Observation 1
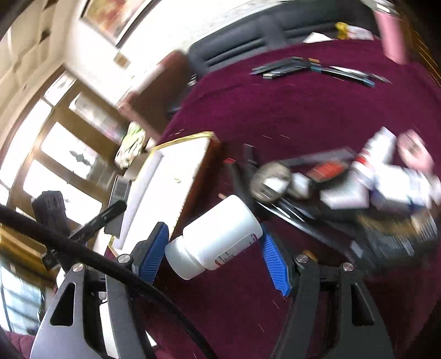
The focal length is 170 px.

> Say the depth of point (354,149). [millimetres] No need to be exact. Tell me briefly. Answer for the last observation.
Looks like 174 millimetres.
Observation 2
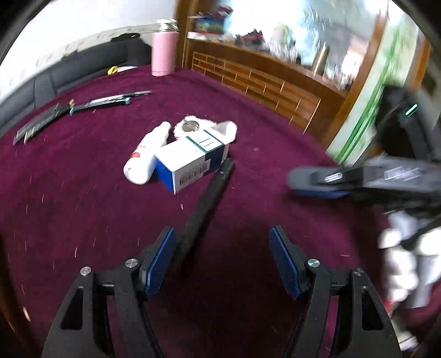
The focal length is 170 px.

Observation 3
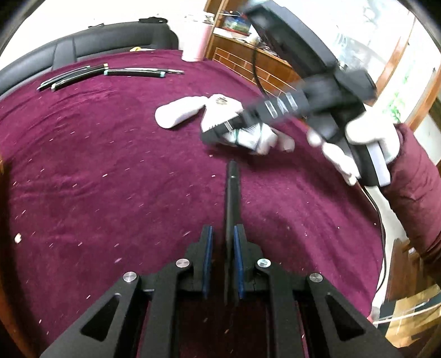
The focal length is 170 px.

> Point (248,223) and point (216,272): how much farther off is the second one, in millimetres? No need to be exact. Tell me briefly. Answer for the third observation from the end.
119 millimetres, approximately.
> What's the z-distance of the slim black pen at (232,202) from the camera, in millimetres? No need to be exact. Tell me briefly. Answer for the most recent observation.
About 153 millimetres.
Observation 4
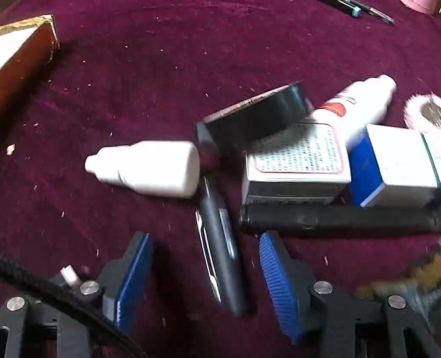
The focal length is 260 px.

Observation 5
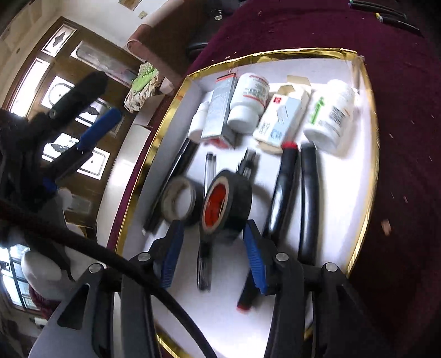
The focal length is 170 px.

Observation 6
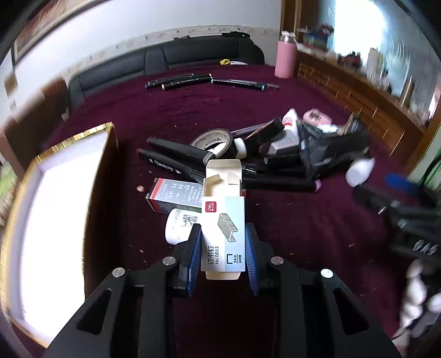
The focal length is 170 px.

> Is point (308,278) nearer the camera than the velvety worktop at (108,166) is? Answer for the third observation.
Yep.
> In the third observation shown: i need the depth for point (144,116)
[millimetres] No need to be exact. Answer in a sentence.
Point (144,116) sits about 216 millimetres away.
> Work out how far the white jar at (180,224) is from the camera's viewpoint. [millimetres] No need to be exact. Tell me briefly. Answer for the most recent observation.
Around 132 millimetres.
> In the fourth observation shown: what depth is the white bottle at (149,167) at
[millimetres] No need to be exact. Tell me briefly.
Estimated at 120 millimetres.
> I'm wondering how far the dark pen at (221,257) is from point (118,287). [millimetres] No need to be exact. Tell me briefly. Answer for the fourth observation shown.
Best guess: 50 millimetres.
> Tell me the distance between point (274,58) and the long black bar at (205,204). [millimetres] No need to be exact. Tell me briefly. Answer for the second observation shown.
Just about 857 millimetres.
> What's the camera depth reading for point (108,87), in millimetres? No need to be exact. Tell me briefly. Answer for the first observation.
Estimated at 2295 millimetres.
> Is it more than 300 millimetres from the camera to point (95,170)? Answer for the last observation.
Nope.
